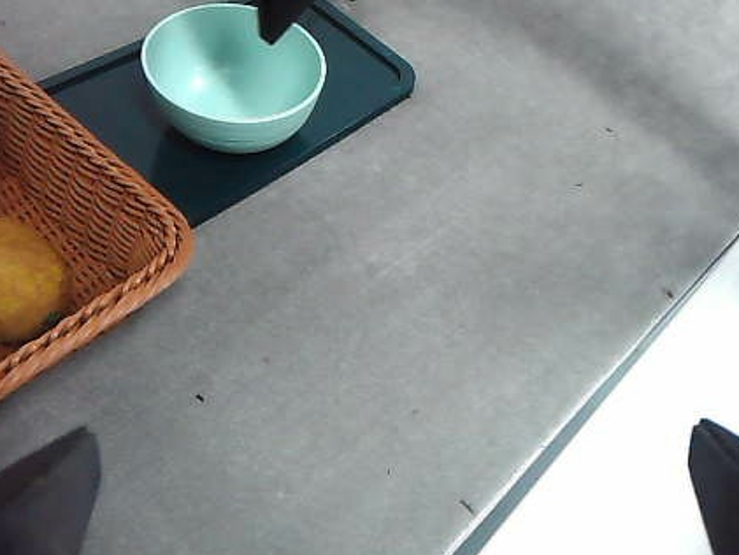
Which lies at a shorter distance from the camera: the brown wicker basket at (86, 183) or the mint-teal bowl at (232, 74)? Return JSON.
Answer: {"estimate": "brown wicker basket"}
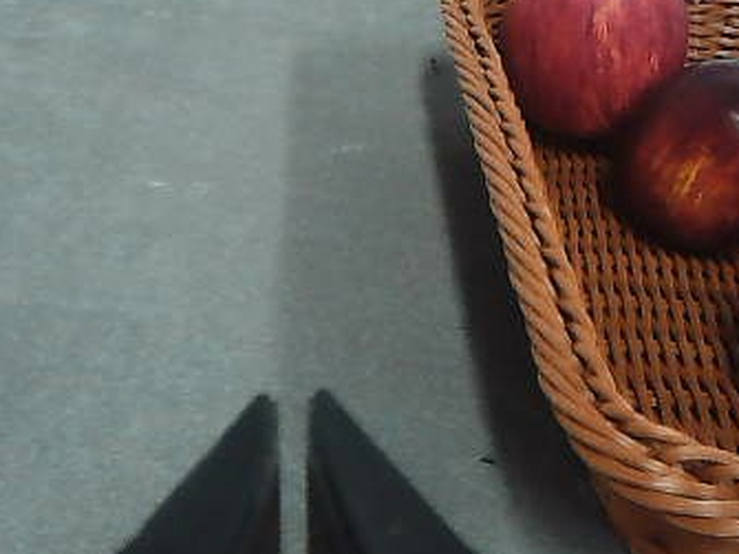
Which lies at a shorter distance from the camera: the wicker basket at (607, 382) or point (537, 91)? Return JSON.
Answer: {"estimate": "wicker basket at (607, 382)"}
